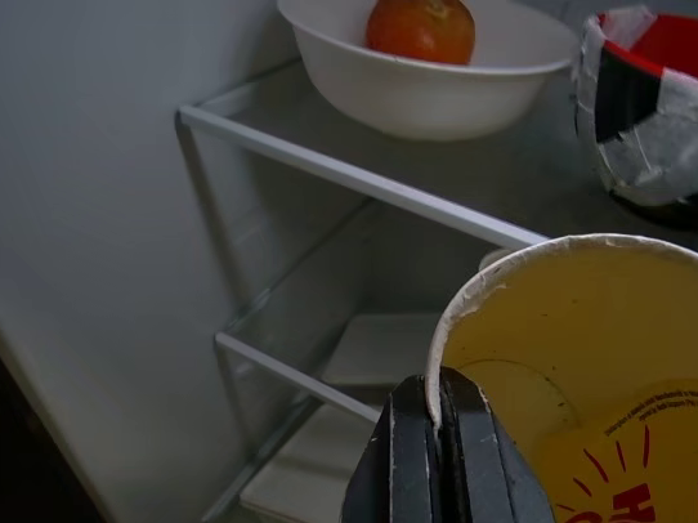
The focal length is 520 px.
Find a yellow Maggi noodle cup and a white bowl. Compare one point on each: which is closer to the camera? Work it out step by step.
Yellow Maggi noodle cup: pixel (614, 387), depth ≈ 14.1 cm
White bowl: pixel (421, 79), depth ≈ 23.2 cm
Comparison: 14.1 < 23.2
Closer: yellow Maggi noodle cup
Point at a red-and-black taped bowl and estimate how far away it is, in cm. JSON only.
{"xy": [692, 104], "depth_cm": 19.0}
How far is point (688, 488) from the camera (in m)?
0.13
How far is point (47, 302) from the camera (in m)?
0.26
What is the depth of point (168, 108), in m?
0.28
